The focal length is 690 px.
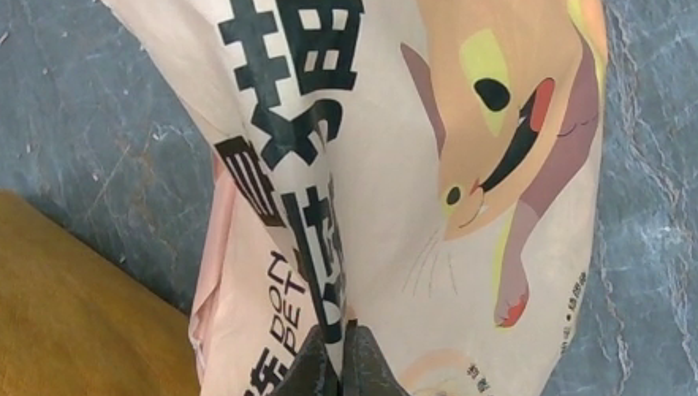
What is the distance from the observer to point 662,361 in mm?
260

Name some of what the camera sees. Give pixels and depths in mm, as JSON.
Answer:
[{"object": "pouch", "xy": [413, 110], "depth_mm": 129}]

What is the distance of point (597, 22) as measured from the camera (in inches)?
7.53

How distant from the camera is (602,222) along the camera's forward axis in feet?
0.855

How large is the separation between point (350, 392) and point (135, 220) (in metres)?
0.298

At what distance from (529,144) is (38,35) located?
0.308 metres

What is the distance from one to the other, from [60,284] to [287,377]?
201mm

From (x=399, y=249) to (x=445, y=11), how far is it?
0.050 m

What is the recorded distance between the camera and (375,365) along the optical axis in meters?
0.114

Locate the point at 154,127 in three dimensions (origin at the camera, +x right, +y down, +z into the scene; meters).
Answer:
(-0.100, -0.036, 0.355)

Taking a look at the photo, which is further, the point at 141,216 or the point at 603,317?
the point at 141,216

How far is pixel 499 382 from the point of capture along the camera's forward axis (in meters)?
0.181

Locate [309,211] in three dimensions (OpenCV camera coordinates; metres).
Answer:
(-0.006, 0.002, 0.108)

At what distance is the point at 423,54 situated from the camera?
0.133 m

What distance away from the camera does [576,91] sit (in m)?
0.183

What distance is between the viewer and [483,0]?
0.519 ft

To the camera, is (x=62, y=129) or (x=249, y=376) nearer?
(x=249, y=376)

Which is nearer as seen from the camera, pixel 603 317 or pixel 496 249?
pixel 496 249
